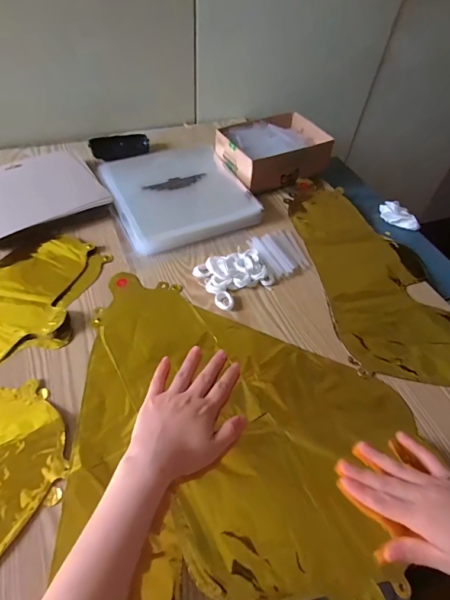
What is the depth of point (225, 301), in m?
0.472
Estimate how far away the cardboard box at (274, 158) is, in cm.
66.5
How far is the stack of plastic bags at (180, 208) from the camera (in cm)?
60.7
